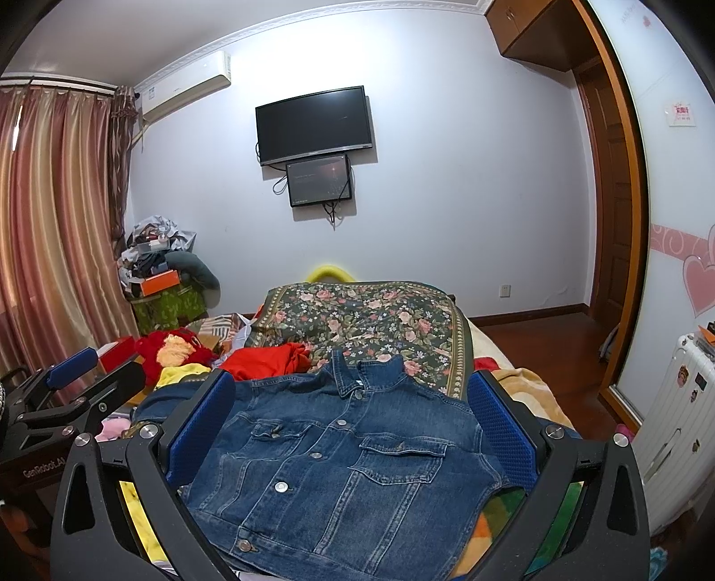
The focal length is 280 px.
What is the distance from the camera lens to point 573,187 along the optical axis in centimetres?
144.8

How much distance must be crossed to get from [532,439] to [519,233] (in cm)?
199.1

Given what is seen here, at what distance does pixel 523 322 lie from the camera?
1.774 m

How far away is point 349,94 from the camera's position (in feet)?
4.483

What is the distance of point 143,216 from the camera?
5.929 feet

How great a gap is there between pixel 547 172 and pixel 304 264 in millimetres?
1894

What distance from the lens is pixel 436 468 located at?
0.947 ft

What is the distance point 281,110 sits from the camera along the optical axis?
56.23 inches

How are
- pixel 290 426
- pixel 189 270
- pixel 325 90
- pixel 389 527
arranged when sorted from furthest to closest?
pixel 189 270, pixel 325 90, pixel 290 426, pixel 389 527

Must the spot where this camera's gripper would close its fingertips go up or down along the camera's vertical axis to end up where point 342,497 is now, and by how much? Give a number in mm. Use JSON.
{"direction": "down", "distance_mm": 185}

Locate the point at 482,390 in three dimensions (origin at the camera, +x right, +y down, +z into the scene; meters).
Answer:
(0.053, 0.038, 0.096)

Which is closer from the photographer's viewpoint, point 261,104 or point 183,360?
point 183,360

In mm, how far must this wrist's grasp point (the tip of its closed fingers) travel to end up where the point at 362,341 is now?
601

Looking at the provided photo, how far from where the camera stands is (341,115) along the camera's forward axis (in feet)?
4.664

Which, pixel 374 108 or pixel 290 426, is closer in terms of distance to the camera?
pixel 290 426

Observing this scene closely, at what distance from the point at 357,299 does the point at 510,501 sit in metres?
0.873

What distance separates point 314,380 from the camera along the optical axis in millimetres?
571

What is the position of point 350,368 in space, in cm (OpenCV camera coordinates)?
(0.3, 16.5, 61.1)

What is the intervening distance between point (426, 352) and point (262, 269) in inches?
58.45

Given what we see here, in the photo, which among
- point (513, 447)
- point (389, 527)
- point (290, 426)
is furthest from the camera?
point (290, 426)

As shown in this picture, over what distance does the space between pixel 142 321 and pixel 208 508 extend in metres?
1.845

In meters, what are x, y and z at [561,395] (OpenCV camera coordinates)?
(1.073, 0.502, 1.020)

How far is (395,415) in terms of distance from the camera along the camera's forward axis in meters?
0.471

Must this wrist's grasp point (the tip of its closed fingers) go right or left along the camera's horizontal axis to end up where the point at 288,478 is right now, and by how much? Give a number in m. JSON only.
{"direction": "left", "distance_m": 0.076}

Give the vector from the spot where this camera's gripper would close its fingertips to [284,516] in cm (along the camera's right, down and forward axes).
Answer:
(-7.1, 20.5, 9.4)

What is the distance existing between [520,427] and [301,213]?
179.2cm

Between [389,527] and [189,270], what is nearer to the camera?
[389,527]
